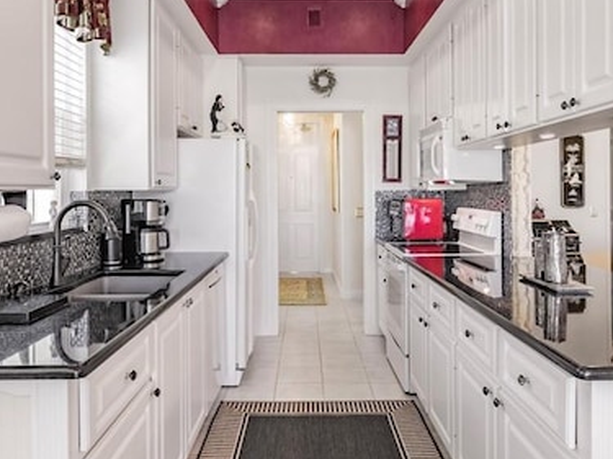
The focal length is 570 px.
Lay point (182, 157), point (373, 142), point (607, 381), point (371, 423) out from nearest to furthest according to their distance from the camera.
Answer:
point (607, 381) < point (371, 423) < point (182, 157) < point (373, 142)

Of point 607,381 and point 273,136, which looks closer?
point 607,381

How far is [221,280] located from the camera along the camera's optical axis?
12.3ft

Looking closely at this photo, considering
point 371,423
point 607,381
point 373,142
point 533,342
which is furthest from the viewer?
point 373,142

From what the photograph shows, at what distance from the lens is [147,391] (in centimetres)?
203

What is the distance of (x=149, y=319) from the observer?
78.1 inches

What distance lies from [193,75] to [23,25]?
2683 mm

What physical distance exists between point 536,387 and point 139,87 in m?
2.39

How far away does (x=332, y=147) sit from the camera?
27.4 feet

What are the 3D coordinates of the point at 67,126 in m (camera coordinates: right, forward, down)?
(-1.16, 2.75, -0.50)

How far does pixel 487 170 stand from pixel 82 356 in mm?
2954

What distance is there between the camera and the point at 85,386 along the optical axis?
4.79 ft

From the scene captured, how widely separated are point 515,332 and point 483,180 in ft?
7.25

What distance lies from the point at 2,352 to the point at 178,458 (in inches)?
48.2

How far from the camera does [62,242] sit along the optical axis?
2.72 meters

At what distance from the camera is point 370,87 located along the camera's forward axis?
513cm

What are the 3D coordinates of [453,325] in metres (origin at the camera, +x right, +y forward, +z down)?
(0.65, 2.52, 0.42)

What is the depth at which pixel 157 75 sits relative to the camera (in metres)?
3.17

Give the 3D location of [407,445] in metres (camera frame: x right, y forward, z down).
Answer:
(0.52, 2.96, 1.10)

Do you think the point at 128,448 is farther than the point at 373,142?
No

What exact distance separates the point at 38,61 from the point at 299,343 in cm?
361

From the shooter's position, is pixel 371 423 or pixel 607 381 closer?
pixel 607 381

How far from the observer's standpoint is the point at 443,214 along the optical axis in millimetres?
4872
